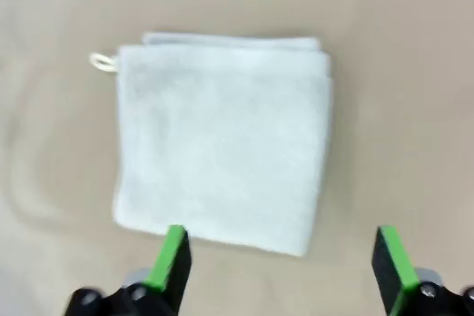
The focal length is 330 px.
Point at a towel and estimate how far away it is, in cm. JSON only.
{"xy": [224, 117], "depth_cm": 28.4}
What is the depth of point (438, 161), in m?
0.265
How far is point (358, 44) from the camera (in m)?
0.260
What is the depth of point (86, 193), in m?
0.320
